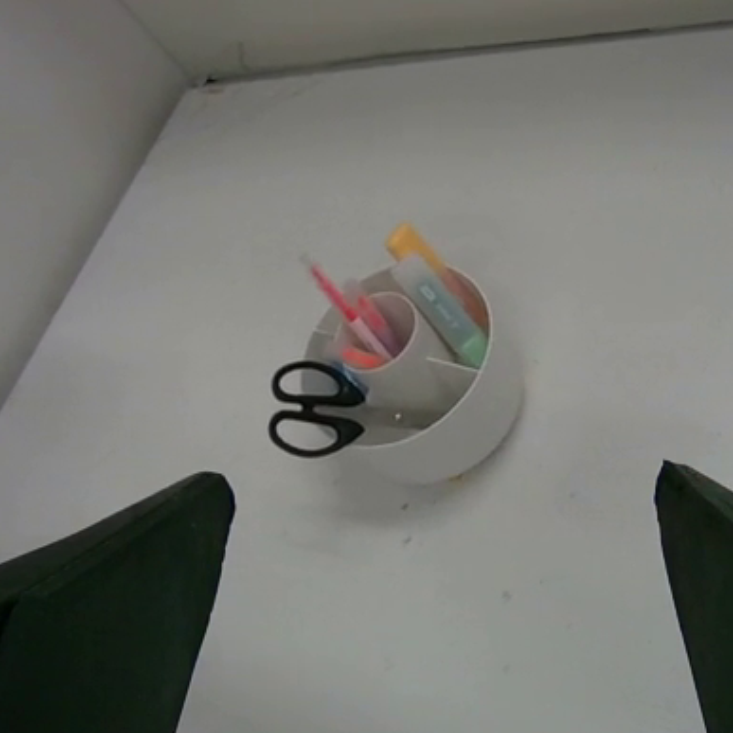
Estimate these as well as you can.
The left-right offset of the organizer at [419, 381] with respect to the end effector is 2.5 centimetres left.
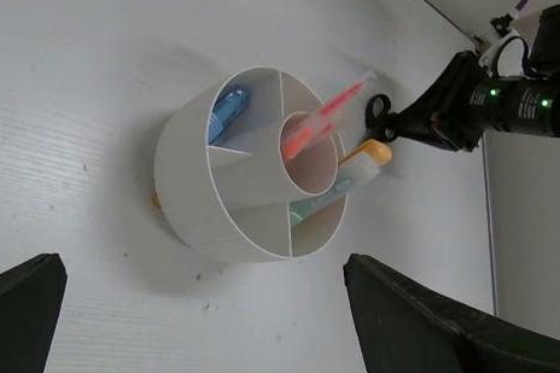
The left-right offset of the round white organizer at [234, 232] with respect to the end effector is 1.4 centimetres right.
